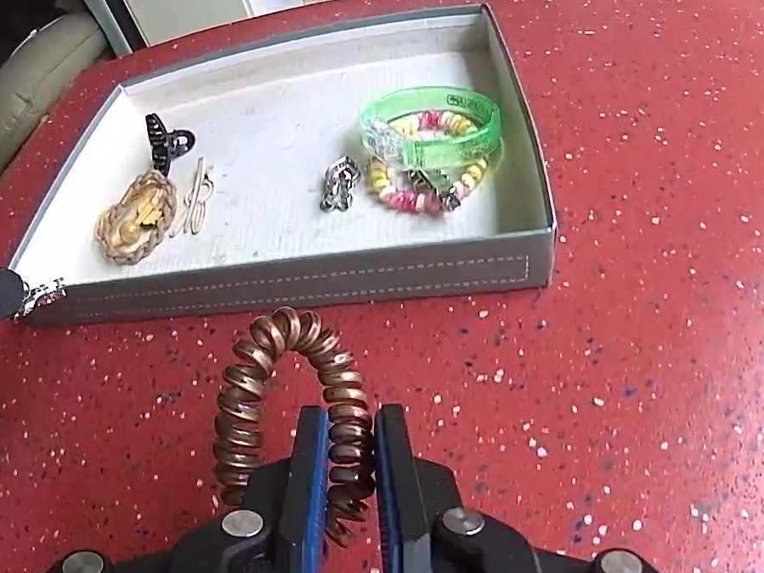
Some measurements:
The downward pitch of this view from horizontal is 52°.
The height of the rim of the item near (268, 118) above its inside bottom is 3 centimeters.
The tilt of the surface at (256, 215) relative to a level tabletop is 0°.
